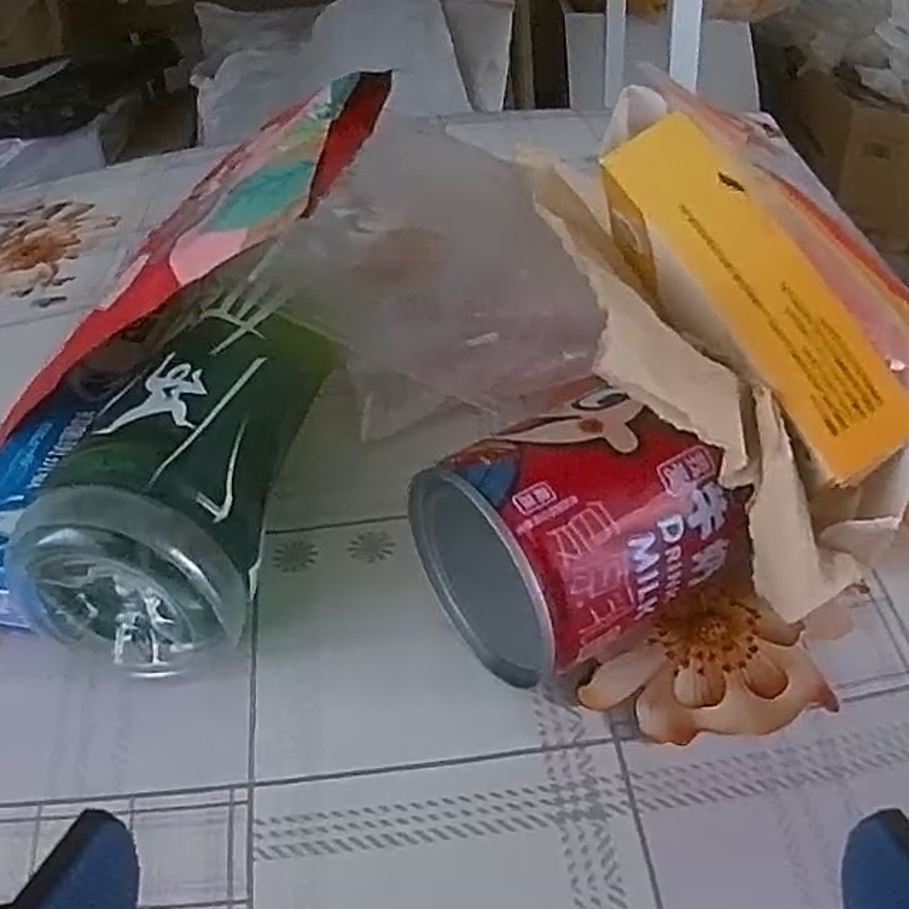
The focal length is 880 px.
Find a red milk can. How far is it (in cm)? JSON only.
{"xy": [595, 538], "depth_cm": 20.8}
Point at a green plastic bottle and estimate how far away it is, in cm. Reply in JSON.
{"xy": [168, 495], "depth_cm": 21.4}
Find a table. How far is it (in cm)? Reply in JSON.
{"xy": [339, 822], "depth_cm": 22.0}
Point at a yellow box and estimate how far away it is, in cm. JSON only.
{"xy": [766, 310], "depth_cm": 21.7}
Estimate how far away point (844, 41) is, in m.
1.26
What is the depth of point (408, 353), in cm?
29.1
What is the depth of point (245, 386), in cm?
26.0
